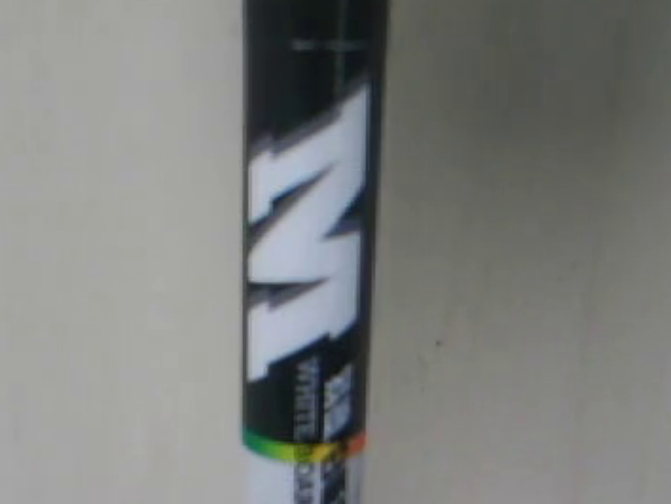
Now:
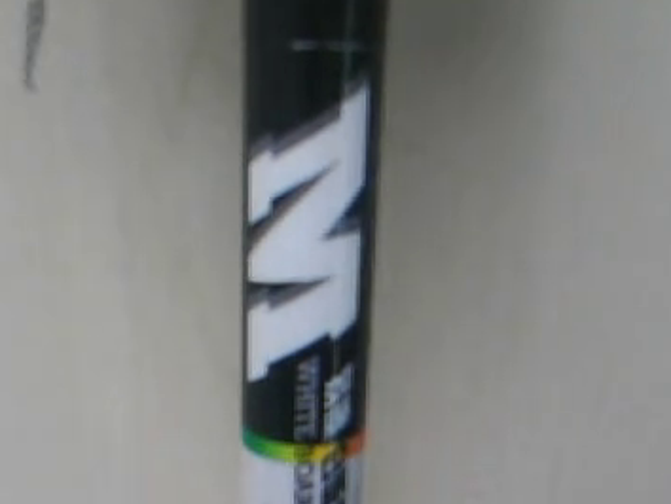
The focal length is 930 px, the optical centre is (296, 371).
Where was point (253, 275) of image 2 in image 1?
moved
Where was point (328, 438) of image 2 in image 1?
moved
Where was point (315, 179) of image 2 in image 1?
moved
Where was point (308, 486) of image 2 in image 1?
moved
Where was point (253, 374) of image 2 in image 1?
moved
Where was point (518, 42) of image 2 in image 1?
out of view
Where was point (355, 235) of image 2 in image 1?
moved
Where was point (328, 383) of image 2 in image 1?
moved
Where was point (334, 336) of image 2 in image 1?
moved
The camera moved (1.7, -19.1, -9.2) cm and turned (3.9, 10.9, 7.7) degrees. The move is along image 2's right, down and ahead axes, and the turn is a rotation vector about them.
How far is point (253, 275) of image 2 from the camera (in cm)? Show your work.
In image 1: it moved, so can't triangulate
Estimated depth ≈ 9.0 cm
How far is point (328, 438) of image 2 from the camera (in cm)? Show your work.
In image 1: it moved, so can't triangulate
Estimated depth ≈ 9.3 cm
